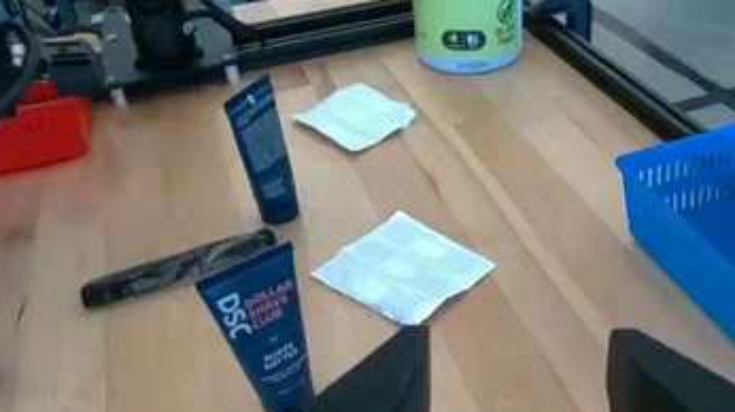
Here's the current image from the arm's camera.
Would an arrow drawn from the gripper pointing toward the navy tube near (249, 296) aim to the left or right?
left

Would a small pan to the right move the navy tube closer to the edge of the picture?
yes

